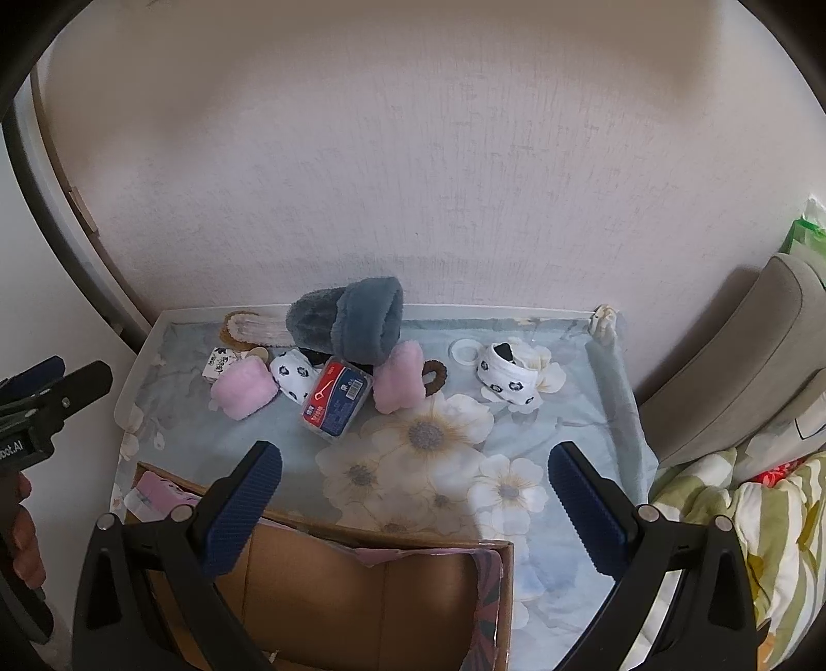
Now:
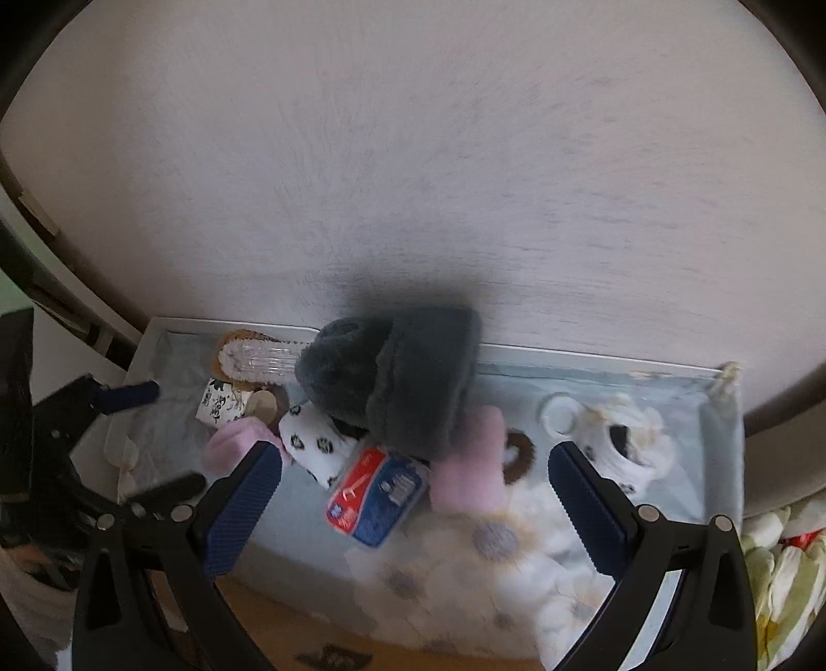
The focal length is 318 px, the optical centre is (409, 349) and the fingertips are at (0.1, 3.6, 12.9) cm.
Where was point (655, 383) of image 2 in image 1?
[540, 327]
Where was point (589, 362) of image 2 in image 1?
[482, 311]
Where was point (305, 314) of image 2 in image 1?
[288, 294]
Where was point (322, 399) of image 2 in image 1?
[303, 335]
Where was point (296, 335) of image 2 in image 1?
[280, 310]
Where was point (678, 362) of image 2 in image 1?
[556, 307]
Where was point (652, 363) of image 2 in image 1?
[534, 309]
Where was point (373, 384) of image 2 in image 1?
[335, 317]
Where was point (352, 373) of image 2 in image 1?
[322, 315]
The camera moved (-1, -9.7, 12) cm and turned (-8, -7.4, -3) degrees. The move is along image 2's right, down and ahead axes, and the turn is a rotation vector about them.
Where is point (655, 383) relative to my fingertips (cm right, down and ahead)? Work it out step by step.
Same point in image 1: (540, 327)
Lens distortion: too large to triangulate
Estimated depth ≈ 20.5 cm
Right of the camera ≈ 20.4 cm
Down from the camera ≈ 2.9 cm
From the fingertips = (right, down, depth) - fingertips = (20.4, 2.9, 20.5) - (0.1, 3.6, 12.9) = (20.3, -0.7, 7.6) cm
Between the fingers? no
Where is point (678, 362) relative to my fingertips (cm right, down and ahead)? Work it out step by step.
Same point in image 1: (556, 307)
Lens distortion: too large to triangulate
Estimated depth ≈ 18.3 cm
Right of the camera ≈ 21.1 cm
Down from the camera ≈ 1.0 cm
From the fingertips = (right, down, depth) - fingertips = (21.1, 1.0, 18.3) - (0.1, 3.6, 12.9) = (21.0, -2.6, 5.4) cm
Between the fingers? no
